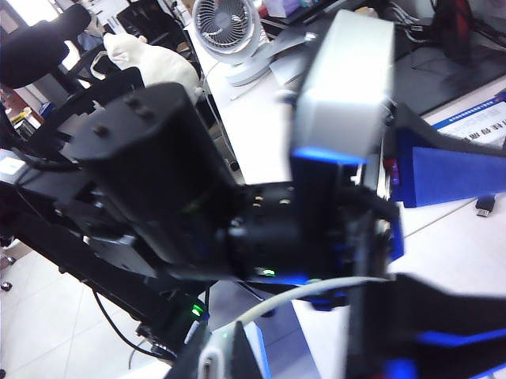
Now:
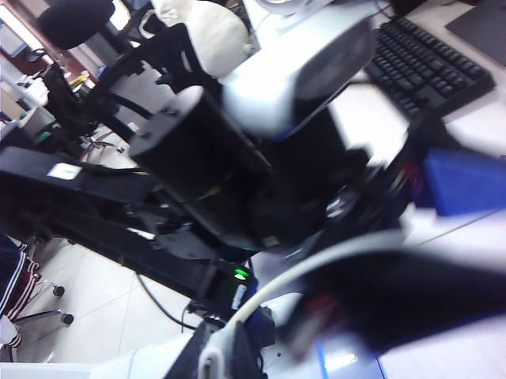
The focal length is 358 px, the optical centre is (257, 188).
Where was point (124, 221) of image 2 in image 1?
moved
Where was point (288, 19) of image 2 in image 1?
[236, 68]
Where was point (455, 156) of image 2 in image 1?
moved
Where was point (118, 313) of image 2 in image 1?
[58, 363]
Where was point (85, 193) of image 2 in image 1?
moved
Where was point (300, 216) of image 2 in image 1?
moved
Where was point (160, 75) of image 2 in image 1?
hidden
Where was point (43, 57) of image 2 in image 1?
out of view
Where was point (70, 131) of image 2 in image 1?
hidden
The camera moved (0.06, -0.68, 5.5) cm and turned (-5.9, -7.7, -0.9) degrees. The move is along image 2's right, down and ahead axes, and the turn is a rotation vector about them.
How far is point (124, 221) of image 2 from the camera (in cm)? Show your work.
In image 1: it moved, so can't triangulate
Depth by eye ≈ 31.7 cm
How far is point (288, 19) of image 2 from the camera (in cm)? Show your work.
In image 1: (236, 68)
Lens distortion: small
Without the rotation = (236, 68) rotated by (5.9, 7.7, 0.9) degrees = (287, 25)
Parallax in y = 25 - 19 = 6 px, too small to triangulate
Depth by eye ≈ 123.0 cm
